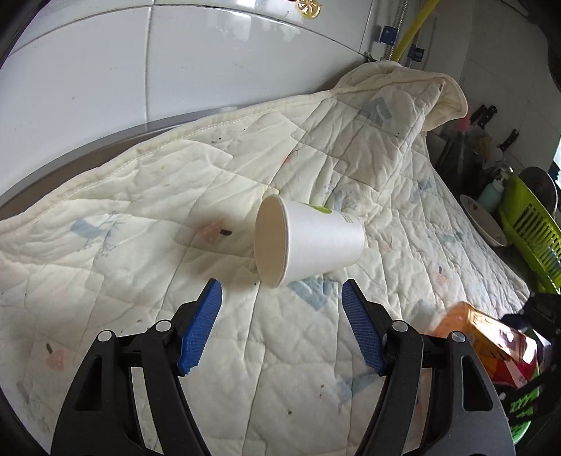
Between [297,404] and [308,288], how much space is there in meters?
0.105

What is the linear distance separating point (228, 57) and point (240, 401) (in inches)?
11.17

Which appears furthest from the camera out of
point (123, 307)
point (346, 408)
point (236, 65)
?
point (236, 65)

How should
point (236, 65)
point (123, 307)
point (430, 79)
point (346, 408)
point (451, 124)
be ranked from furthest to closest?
point (451, 124), point (430, 79), point (236, 65), point (123, 307), point (346, 408)

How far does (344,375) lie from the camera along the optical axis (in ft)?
0.458

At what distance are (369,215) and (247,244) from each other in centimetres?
17.5

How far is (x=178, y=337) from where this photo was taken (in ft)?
0.224

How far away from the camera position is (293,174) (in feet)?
0.802

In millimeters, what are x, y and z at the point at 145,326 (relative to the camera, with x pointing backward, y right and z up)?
(-136, -108, -79)

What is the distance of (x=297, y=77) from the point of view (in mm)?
225

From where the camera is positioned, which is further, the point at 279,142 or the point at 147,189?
the point at 279,142

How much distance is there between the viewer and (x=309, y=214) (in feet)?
0.527

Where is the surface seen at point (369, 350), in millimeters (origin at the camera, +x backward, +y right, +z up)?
(-73, 36, -50)

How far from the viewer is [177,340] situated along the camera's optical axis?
0.068m

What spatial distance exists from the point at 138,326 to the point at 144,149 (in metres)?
0.134

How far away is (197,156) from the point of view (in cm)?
16.4

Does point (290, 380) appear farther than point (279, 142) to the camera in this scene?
No

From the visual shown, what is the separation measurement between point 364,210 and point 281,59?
8.46 inches

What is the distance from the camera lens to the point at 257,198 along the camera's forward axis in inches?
9.08

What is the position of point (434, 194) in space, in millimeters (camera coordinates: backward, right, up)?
(-339, 295, 64)

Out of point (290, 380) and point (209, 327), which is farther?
point (290, 380)

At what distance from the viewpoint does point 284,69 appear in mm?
203

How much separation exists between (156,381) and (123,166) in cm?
13.0
